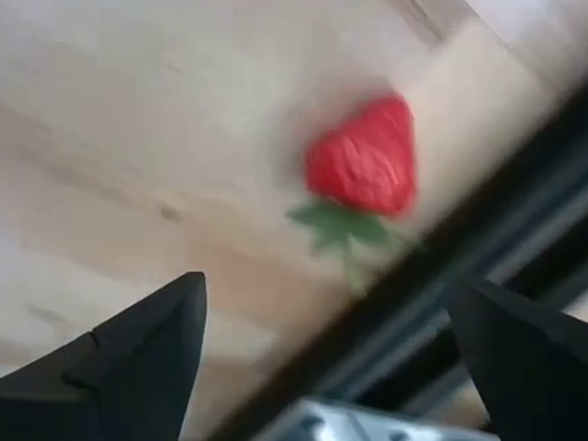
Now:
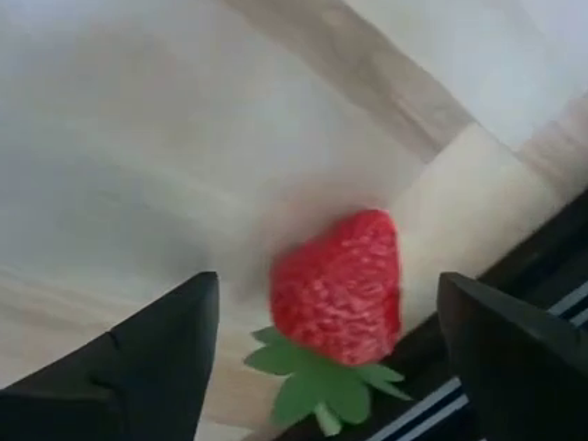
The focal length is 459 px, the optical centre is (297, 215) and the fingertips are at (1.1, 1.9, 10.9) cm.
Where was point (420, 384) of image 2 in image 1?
[438, 244]
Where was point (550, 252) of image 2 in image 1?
[547, 147]
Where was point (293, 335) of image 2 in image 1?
[329, 193]
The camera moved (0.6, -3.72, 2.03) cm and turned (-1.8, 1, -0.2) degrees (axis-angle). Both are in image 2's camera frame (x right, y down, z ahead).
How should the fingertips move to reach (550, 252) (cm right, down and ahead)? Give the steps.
Match in image 1: (547, 147)
Lens distortion: small
With the camera's turn undone = (547, 147) rotated by (1.8, -1, 0.2) degrees = (538, 134)
Disparity in y = 134 − 252 = -118 px
Pixels from centre = 134 − 215 = -81 px
Depth = (focal length × move down − pixels from centre × move ahead) ÷ disparity = (459 × (-3.72) − (-81) × 2.03) ÷ (-118) = (-1707.48 − (-164.43)) ÷ (-118) = -1543.05 ÷ (-118) = 13.1 cm
Right of the camera = (x − centre x) × depth ÷ focal length = (550 − 297) × 13.1 ÷ 459 = 7.2 cm
Down from the camera = (y − centre y) × depth ÷ focal length = (252 − 215) × 13.1 ÷ 459 = 1.1 cm
From the fingertips = (right, down, depth) − fingertips = (7.2, 1.1, 13.1) − (1.1, 1.9, 10.9) = (6.1, -0.8, 2.2) cm
Between the fingers? no
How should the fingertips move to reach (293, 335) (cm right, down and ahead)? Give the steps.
Match in image 1: (329, 193)
Lens distortion: small
With the camera's turn undone = (329, 193) rotated by (1.8, -1, 0.2) degrees = (321, 179)
Disparity in y = 179 − 335 = -156 px
Pixels from centre = 179 − 215 = -36 px
Depth = (focal length × move down − pixels from centre × move ahead) ÷ disparity = (459 × (-3.72) − (-36) × 2.03) ÷ (-156) = (-1707.48 − (-73.08)) ÷ (-156) = -1634.4 ÷ (-156) = 10.5 cm
Right of the camera = (x − centre x) × depth ÷ focal length = (293 − 297) × 10.5 ÷ 459 = -0.1 cm
Down from the camera = (y − centre y) × depth ÷ focal length = (335 − 215) × 10.5 ÷ 459 = 2.7 cm
From the fingertips = (right, down, depth) − fingertips = (-0.1, 2.7, 10.5) − (1.1, 1.9, 10.9) = (-1.2, 0.8, -0.4) cm
Between the fingers? yes
